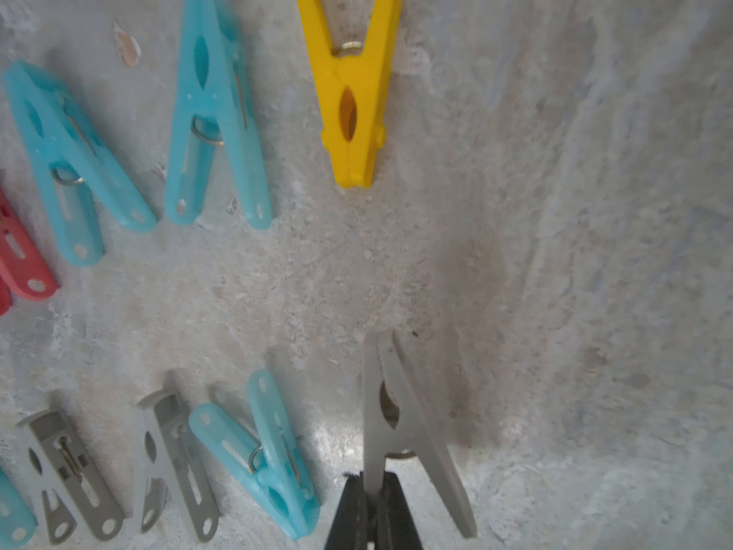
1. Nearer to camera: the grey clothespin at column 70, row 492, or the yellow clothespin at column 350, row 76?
The yellow clothespin is nearer the lens.
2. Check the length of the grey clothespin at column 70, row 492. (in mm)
About 46mm.
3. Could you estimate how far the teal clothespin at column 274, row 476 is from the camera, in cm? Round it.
Close to 11cm.
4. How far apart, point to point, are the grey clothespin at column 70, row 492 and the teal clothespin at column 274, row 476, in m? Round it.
Best guess: 0.09m.
